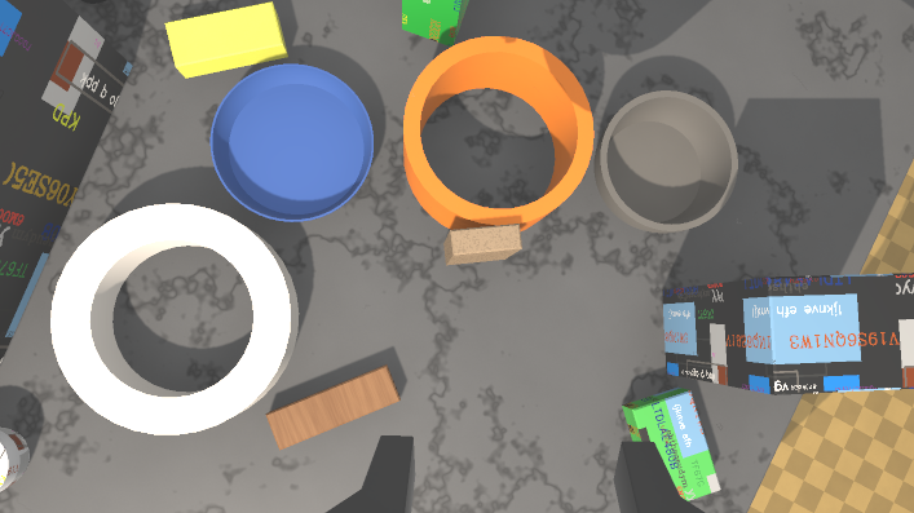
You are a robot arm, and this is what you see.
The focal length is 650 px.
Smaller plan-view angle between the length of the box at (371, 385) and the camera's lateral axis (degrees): 22
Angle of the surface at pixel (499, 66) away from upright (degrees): 0
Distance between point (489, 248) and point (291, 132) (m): 0.13
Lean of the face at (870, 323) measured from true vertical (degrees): 90
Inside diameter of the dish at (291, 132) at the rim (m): 0.08
